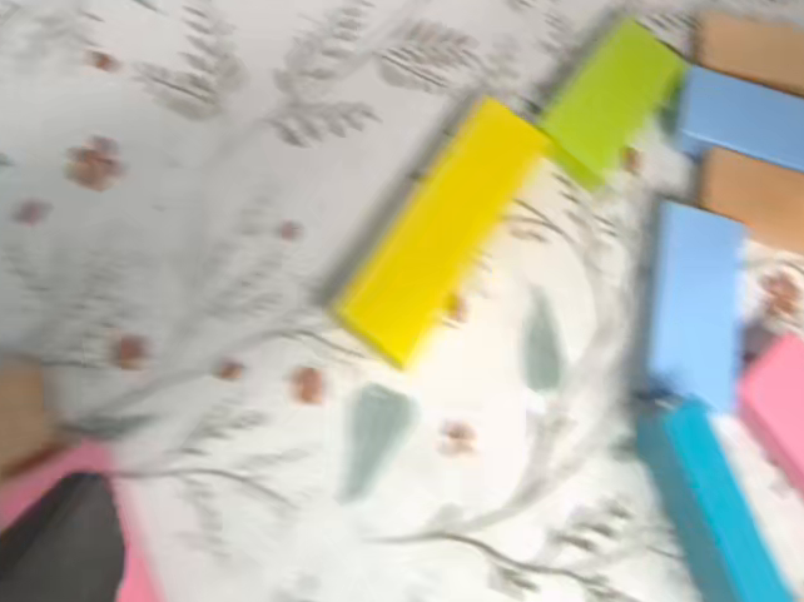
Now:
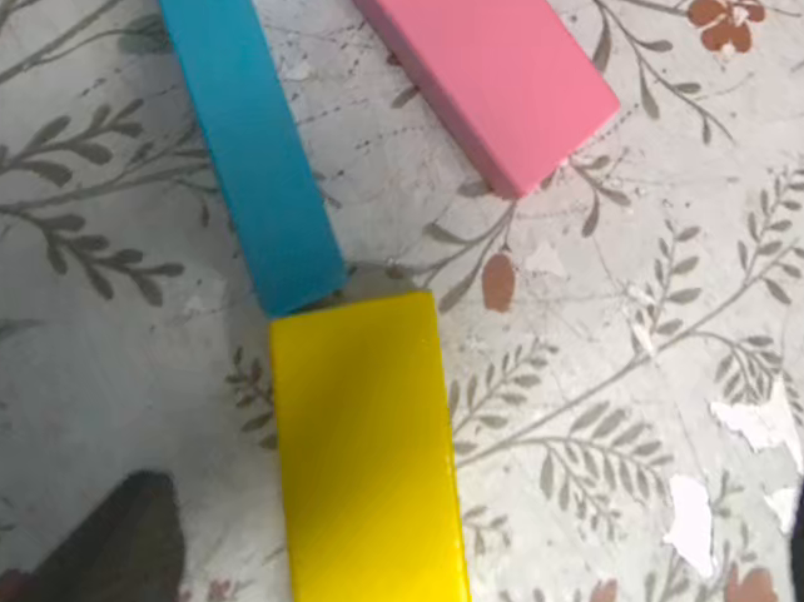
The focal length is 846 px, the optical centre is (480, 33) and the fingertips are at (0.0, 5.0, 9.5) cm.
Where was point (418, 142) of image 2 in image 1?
[792, 518]
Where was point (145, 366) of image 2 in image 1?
out of view
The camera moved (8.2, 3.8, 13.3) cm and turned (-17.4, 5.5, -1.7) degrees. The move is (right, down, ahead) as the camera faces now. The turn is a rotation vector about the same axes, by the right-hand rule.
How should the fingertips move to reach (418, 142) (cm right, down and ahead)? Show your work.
In image 1: (792, 518)
Lens distortion: small
Corrected for the turn = (792, 518) rotated by (17.4, -5.5, 1.7) degrees = (664, 218)
Disparity in x = 664 - 418 = 246 px
Pixels from centre = 664 - 480 = 184 px
Depth = (focal length * move right - pixels from centre * move ahead) / disparity = (846 * 8.2 - 184 * 13.3) / 246 = (6937.2 - 2447.2) / 246 = 4490 / 246 = 18.3 cm
Right of the camera ~ -1.3 cm
Down from the camera ~ 2.2 cm
From the fingertips = (right, down, depth) - fingertips = (-1.3, 2.2, 18.3) - (0.0, 5.0, 9.5) = (-1.3, -2.8, 8.8) cm
Between the fingers? no
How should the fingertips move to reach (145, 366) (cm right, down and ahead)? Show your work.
In image 1: out of view, so can't triangulate
Depth by eye ~ 15.4 cm
Right of the camera ~ -6.1 cm
Down from the camera ~ 5.7 cm
From the fingertips = (right, down, depth) - fingertips = (-6.1, 5.7, 15.4) - (0.0, 5.0, 9.5) = (-6.1, 0.7, 5.9) cm
Between the fingers? no
